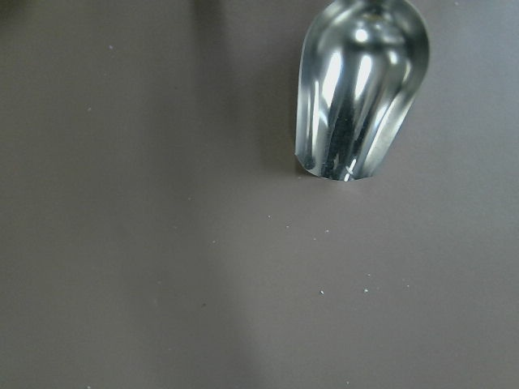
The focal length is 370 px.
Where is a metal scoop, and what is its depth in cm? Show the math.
Pixel: (365, 60)
Endpoints: (299, 86), (415, 93)
Size in the image = √((415 - 299)² + (93 - 86)²) = 116 px
Physical size ≈ 9.6 cm
Depth = focal length · physical size / size in the image = 370 · 9.6 / 116 = 30.6 cm
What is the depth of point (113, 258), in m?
0.336
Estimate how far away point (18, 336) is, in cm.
33.8
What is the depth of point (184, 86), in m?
0.329
